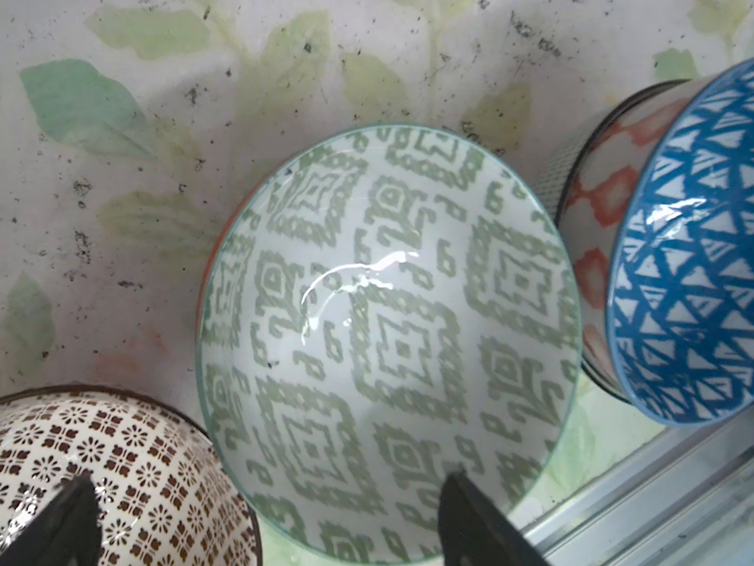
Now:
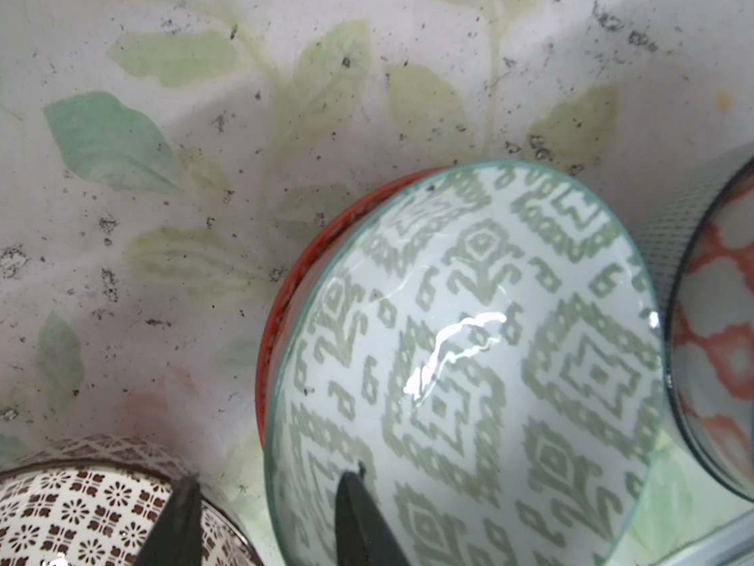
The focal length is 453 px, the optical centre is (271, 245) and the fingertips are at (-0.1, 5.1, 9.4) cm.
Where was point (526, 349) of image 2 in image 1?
[463, 277]
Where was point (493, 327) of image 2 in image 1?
[427, 264]
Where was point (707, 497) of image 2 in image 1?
[606, 434]
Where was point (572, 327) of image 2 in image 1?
[489, 246]
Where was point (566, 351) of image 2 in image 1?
[492, 268]
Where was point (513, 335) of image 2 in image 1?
[450, 268]
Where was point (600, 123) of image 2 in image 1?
[518, 114]
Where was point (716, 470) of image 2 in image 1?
[602, 381]
